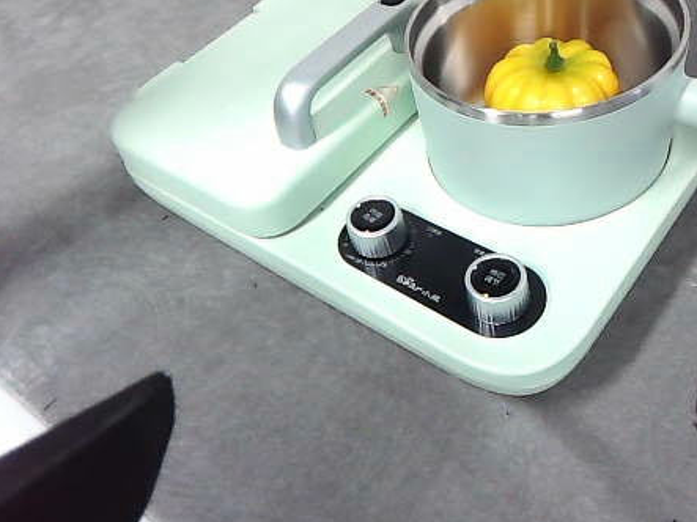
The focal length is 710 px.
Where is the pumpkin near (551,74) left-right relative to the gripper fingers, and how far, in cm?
7.0 centimeters to the right.
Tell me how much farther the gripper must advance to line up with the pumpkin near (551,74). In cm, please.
Roughly 32.6 centimeters.
